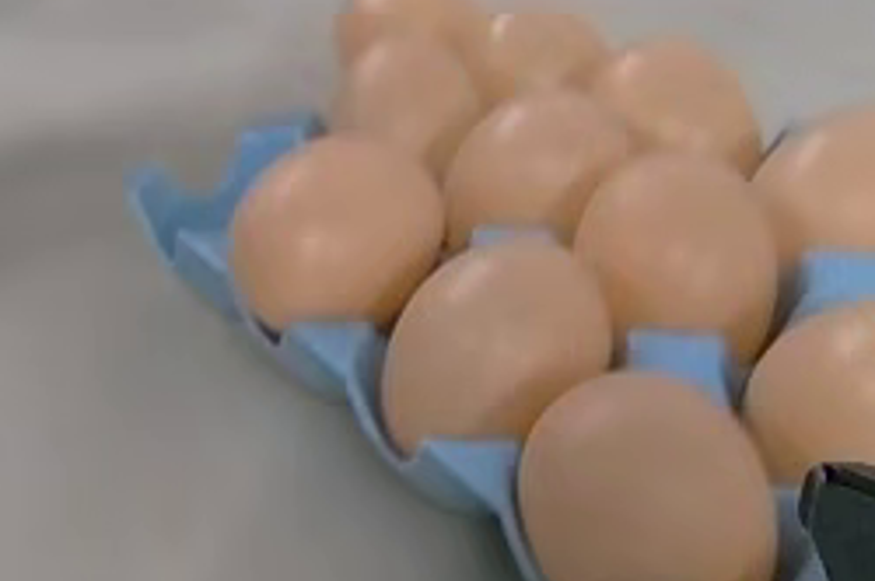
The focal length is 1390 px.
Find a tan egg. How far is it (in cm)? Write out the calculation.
Location: (645, 502)
Edges: (518, 476), (771, 509)
Size in the image = √((771 − 518)² + (509 − 476)²) = 255 px
Real size ≈ 4.3 cm
Distance = focal length × real size ÷ size in the image = 1390 × 4.3 ÷ 255 = 23.4 cm
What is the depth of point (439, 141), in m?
0.353
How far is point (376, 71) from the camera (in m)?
0.363
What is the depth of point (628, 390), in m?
0.247
